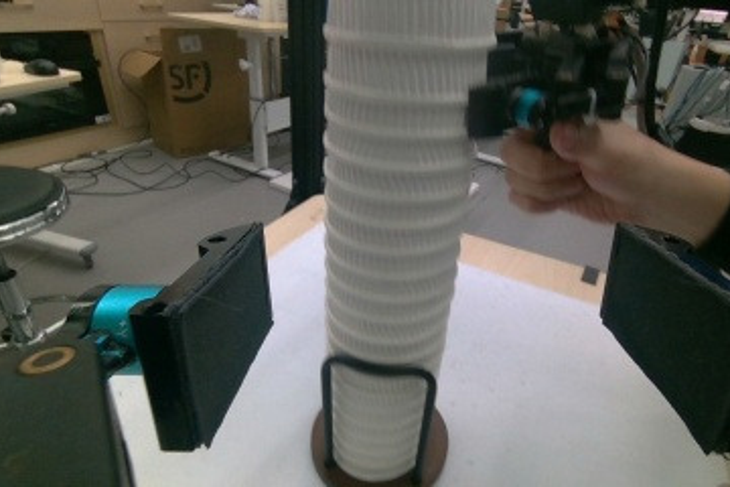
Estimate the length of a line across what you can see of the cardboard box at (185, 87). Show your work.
Actual size ≈ 64.9 cm
Opposite edges: (180, 29), (191, 155)
Size in pixels = sqrt((191 - 180)^2 + (155 - 29)^2) = 126 px
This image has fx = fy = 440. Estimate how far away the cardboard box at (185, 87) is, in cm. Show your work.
Depth = focal length * actual size / size in pixels = 440 * 64.9 / 126 = 226.6 cm
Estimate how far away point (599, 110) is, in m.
0.201
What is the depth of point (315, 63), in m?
1.334
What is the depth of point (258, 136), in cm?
226.7
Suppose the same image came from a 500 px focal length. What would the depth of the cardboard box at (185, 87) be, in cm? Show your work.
Depth = focal length * actual size / size in pixels = 500 * 64.9 / 126 = 257.5 cm
